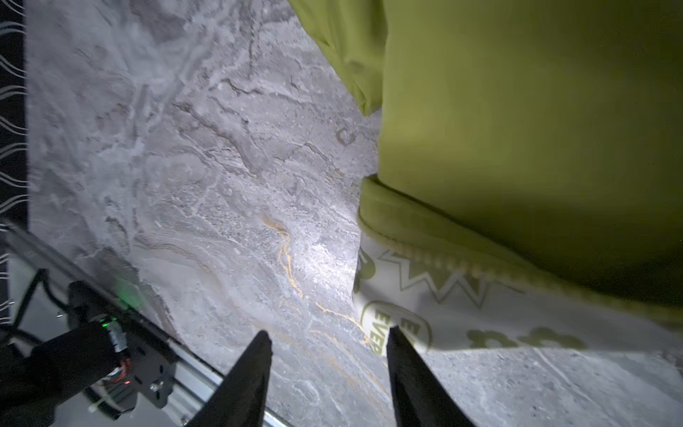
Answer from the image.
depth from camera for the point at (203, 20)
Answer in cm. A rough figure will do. roughly 21 cm
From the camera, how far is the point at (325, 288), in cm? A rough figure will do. roughly 19 cm
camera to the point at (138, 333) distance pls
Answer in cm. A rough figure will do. roughly 28 cm
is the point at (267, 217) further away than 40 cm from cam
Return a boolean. false
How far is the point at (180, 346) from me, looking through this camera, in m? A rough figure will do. roughly 0.27 m
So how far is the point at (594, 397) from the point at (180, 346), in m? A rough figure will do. roughly 0.35 m
